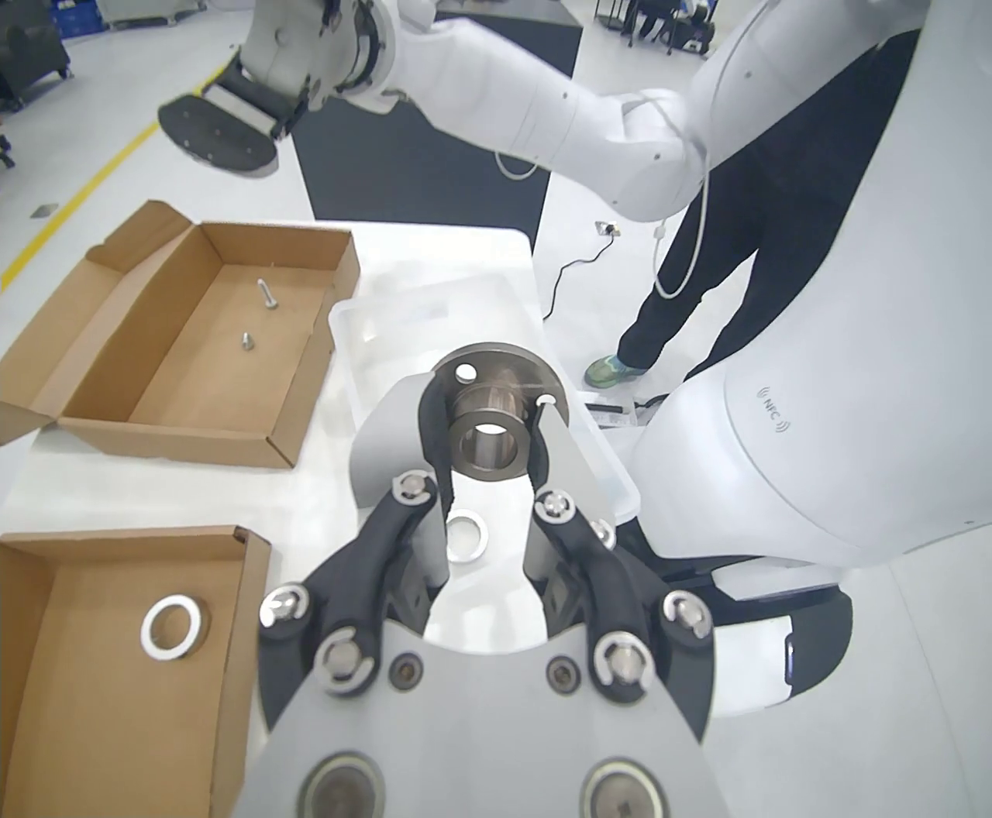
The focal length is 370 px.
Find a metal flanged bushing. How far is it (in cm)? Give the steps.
Location: (494, 384)
Opposite edges: (492, 342), (518, 475)
Size in the image = sqrt((518 - 492)^2 + (475 - 342)^2) = 136 px
Actual size: about 4.9 cm
Distance = focal length * actual size / size in the image = 370 * 4.9 / 136 = 13.3 cm
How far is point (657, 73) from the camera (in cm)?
359.7
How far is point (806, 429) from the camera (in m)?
0.25
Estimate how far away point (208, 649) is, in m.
0.29
